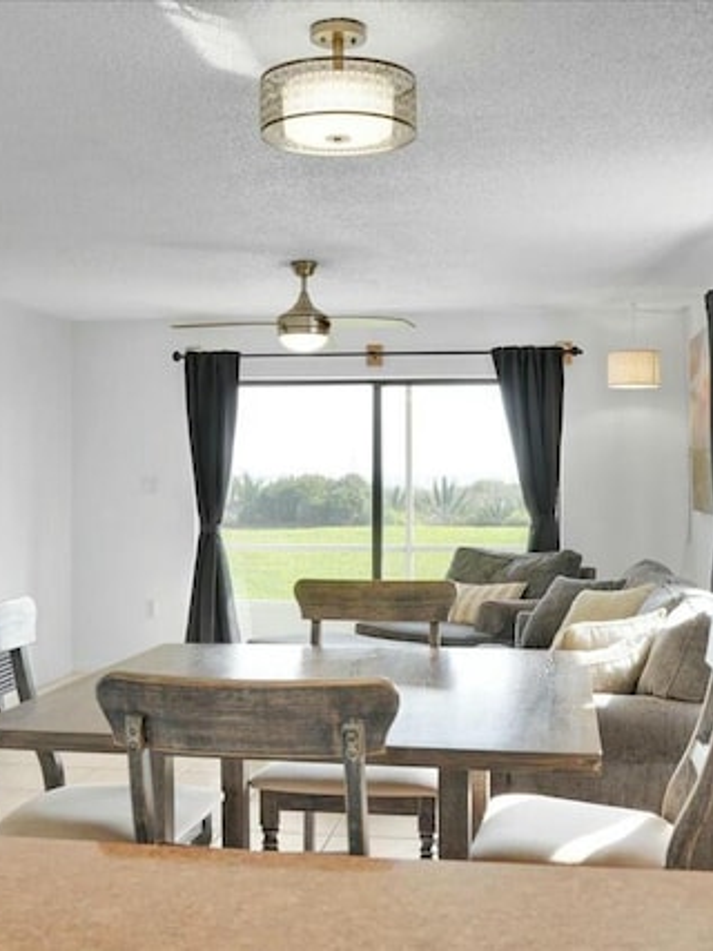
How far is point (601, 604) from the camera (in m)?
5.00
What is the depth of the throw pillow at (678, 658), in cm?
396.7
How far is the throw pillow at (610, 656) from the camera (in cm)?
419.7
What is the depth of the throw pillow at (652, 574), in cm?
577.3
